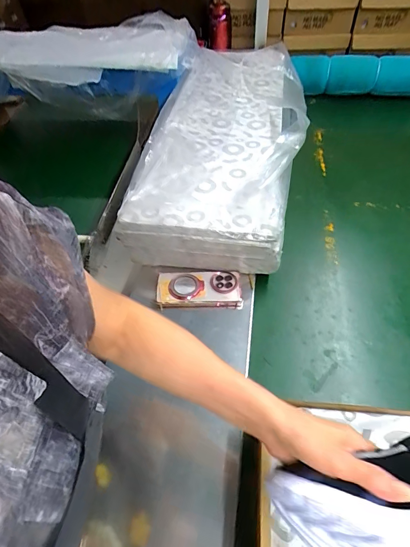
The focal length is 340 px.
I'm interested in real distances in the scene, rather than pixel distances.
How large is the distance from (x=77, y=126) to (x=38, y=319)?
112.2cm

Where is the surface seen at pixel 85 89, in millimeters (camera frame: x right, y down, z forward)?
(-371, -572, 1046)

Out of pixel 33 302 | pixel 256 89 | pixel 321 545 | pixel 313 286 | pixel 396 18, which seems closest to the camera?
pixel 33 302

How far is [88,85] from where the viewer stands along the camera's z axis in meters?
1.03

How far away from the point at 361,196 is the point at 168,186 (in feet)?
1.56

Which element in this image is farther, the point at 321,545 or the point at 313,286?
the point at 313,286

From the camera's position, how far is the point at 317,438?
0.30 meters

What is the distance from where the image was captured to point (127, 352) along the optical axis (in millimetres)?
362

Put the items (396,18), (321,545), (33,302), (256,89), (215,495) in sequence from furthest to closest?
(396,18)
(256,89)
(215,495)
(321,545)
(33,302)

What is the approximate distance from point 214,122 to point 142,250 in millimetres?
408

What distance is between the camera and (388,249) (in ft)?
2.38

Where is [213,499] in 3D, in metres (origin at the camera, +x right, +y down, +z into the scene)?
(0.015, 0.387, 0.577)

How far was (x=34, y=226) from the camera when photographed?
0.24 meters

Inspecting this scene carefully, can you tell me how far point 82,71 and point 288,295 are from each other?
0.92 m

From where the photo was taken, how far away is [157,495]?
1.932 feet

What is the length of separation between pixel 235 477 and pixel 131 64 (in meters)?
1.07

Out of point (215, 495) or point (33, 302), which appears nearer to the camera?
point (33, 302)

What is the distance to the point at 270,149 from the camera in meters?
0.69

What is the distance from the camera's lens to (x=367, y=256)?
2.355ft

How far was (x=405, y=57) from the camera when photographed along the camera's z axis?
1064mm

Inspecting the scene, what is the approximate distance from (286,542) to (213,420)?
24.6cm

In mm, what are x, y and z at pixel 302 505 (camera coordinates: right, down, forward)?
(84, 200, 289)
